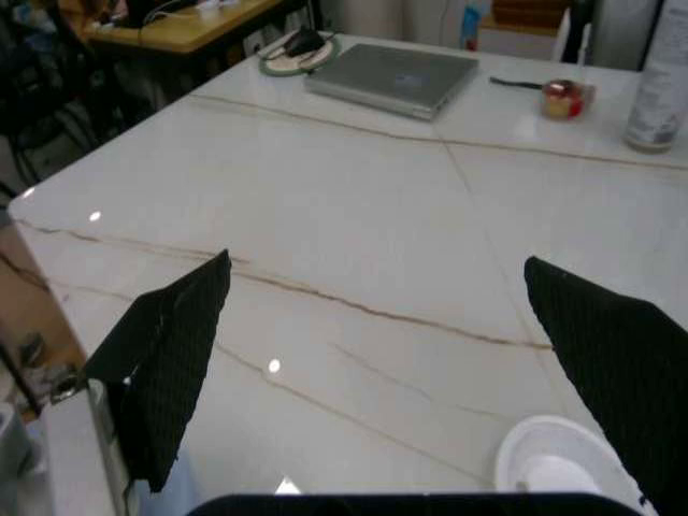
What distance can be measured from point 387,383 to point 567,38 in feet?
2.652

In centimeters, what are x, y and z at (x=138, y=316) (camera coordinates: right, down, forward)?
(-5.0, 1.0, 8.4)

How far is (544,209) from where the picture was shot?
0.414 m

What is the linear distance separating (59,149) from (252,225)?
112.54 inches

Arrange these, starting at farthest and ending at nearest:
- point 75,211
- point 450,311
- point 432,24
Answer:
point 432,24
point 75,211
point 450,311

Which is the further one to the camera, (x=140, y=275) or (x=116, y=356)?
(x=140, y=275)

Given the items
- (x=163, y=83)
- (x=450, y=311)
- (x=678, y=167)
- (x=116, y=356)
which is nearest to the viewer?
(x=116, y=356)

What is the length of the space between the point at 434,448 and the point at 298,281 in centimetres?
20.7

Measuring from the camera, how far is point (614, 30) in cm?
63.8

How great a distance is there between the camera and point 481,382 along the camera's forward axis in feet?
0.984

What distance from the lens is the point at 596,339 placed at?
89mm

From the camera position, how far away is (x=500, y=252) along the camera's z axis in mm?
385

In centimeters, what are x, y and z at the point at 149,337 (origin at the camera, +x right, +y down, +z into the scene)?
(-4.3, 1.3, 7.7)

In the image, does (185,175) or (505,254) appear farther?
(185,175)

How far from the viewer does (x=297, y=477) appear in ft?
0.911

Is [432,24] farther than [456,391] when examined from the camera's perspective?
Yes

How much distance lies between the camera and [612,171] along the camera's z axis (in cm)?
43.4

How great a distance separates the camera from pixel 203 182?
1.916 ft

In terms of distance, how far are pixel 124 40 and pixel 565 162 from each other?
5.681 ft

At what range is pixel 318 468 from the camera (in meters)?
0.279

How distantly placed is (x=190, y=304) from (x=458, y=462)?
0.242m

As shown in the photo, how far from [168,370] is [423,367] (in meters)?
0.270

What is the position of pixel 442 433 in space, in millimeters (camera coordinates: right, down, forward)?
(81, 105, 280)
